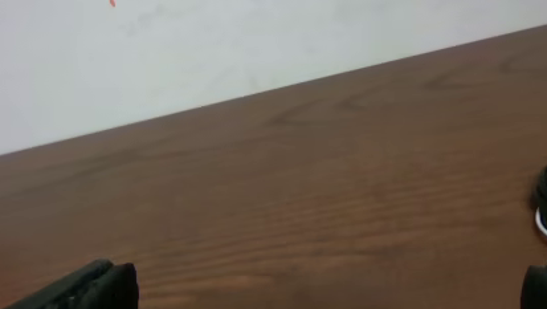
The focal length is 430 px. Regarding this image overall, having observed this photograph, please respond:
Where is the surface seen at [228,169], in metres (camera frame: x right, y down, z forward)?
(-0.046, 0.015, 0.474)

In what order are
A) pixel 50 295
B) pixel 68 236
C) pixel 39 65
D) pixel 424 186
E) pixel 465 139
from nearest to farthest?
pixel 50 295
pixel 424 186
pixel 465 139
pixel 68 236
pixel 39 65

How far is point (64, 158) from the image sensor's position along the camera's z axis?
0.610 meters

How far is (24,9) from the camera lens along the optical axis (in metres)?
0.572

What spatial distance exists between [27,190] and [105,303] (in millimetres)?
533

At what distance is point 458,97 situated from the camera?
468 millimetres

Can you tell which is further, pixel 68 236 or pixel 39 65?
pixel 39 65

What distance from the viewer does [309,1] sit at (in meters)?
0.557

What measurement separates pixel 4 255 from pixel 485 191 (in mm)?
451

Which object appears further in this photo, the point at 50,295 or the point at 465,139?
the point at 465,139

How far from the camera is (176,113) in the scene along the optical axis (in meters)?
0.641

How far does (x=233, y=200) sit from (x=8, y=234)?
245 mm

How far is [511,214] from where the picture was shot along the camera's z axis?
30.9cm

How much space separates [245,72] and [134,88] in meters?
0.156

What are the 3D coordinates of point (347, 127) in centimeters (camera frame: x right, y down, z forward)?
(8.4, -3.0, 47.9)

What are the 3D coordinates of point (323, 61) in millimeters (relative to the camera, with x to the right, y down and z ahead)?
(72, -131, 599)

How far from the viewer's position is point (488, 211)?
318mm

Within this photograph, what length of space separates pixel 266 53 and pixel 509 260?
41.7 centimetres

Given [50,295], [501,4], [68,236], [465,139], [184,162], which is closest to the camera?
[50,295]

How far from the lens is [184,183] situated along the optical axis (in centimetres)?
47.5

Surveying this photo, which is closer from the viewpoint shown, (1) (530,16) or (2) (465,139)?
(2) (465,139)

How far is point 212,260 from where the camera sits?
14.36 inches

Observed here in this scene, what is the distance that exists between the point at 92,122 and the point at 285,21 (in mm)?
313
